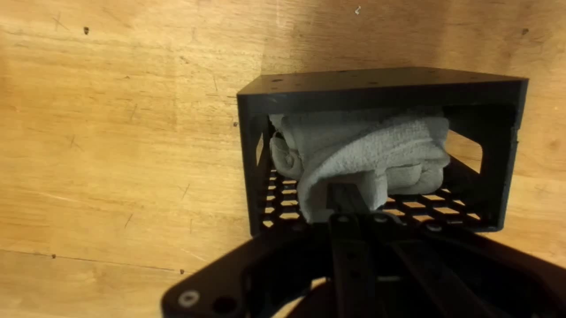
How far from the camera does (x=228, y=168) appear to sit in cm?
30.4

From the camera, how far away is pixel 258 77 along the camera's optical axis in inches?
10.42

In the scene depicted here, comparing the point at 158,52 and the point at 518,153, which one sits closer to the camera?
the point at 158,52

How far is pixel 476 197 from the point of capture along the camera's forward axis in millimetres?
184

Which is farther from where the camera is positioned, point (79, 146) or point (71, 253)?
point (71, 253)

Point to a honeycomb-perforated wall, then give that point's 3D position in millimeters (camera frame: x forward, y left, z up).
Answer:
(433, 204), at (204, -94, -27)

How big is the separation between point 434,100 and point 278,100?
0.234 feet

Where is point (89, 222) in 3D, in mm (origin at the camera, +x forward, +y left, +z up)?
(326, 196, -62)

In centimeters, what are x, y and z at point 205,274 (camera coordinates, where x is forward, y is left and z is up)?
(9.5, 2.3, -3.3)

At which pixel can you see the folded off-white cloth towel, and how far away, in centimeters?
[380, 146], 18.6 centimeters

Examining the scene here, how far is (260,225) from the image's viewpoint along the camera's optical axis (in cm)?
17.6

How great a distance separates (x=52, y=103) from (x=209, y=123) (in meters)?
0.140

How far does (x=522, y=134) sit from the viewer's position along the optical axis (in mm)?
288

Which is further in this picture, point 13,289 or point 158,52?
point 13,289

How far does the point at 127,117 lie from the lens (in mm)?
291

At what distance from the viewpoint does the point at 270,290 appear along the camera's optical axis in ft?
0.361

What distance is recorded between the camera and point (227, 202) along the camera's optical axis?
31.5 cm

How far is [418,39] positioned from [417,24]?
12 mm

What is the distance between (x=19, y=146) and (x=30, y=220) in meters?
0.078
